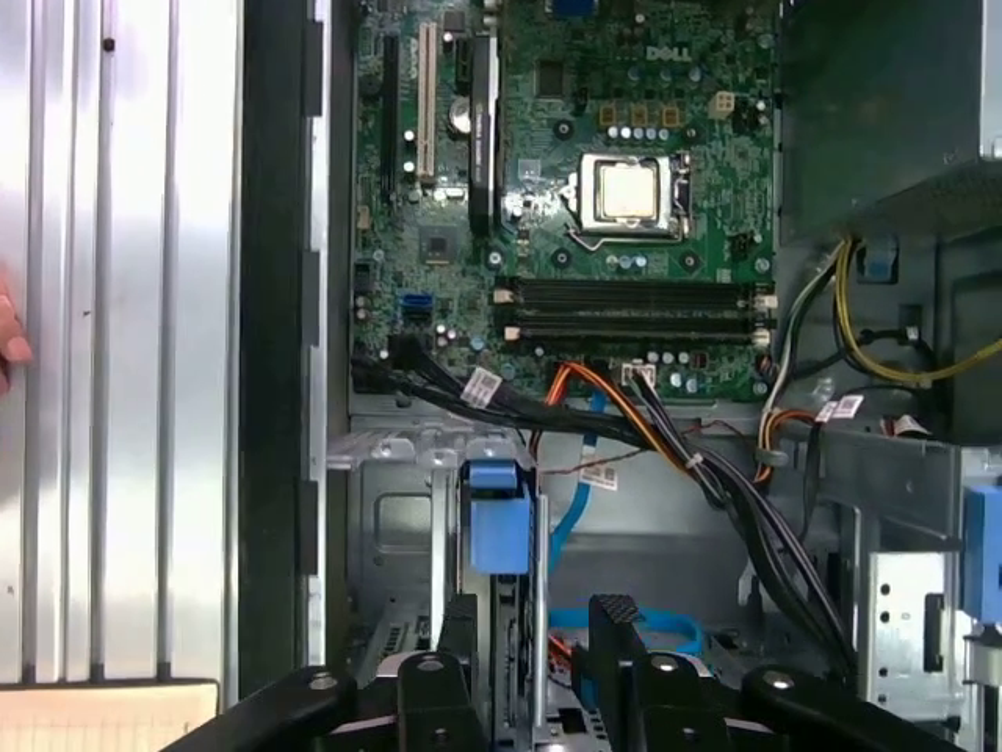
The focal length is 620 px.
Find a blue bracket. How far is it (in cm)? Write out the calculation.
Position in the image: (498, 497)
Opposite edges: (500, 461), (500, 574)
Apparent span = 574 − 461 = 113 px
Real span ≈ 4.1 cm
Distance = focal length × real span / apparent span = 620 × 4.1 / 113 = 22.5 cm
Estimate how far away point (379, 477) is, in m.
0.371
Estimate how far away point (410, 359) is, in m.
0.310
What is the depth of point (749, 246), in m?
0.363
